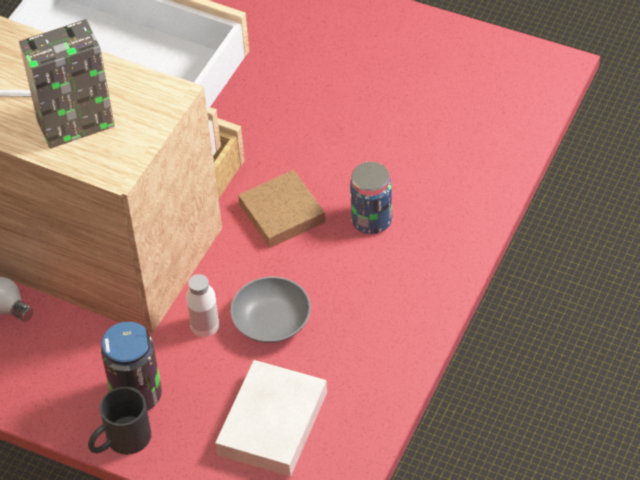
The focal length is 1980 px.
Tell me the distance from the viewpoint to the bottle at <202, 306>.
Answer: Around 2.97 metres
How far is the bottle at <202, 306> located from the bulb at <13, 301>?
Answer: Around 0.30 metres
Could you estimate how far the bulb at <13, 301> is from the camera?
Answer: Around 3.03 metres
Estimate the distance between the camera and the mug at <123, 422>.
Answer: Around 2.94 metres
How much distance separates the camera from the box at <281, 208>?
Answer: Around 3.15 metres
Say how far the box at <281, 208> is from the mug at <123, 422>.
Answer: Around 0.45 metres
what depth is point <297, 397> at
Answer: Around 2.91 metres
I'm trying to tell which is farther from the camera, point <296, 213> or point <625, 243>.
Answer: Point <625, 243>
